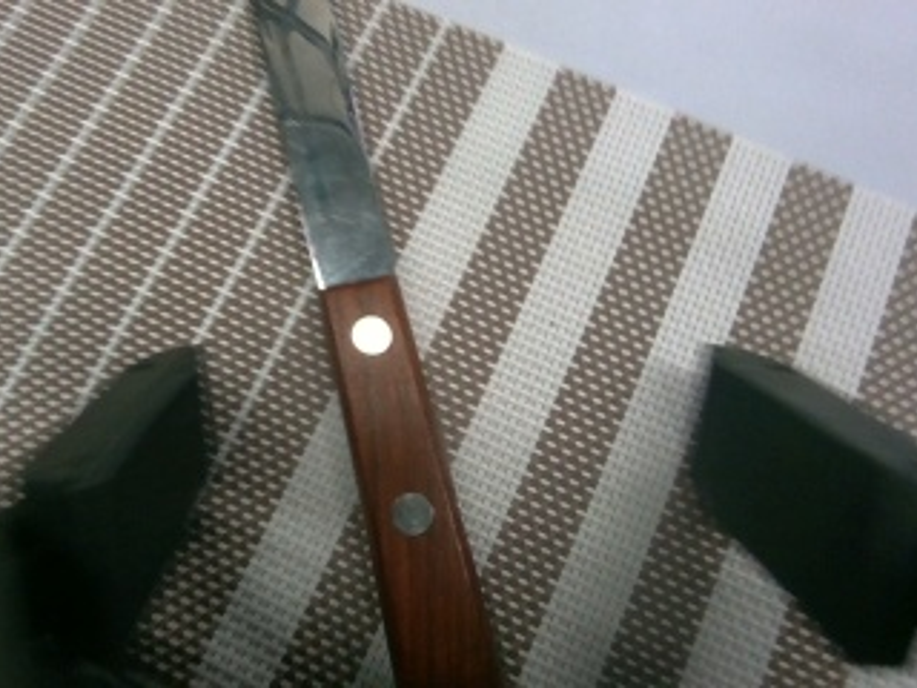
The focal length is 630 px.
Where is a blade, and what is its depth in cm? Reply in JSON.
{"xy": [353, 250], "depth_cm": 10.1}
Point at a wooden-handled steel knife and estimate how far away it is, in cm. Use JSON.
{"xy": [437, 623], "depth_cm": 8.6}
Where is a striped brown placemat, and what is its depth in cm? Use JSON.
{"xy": [41, 230], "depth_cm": 11.0}
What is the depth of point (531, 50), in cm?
11.7
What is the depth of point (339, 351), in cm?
9.5
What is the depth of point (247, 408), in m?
0.103
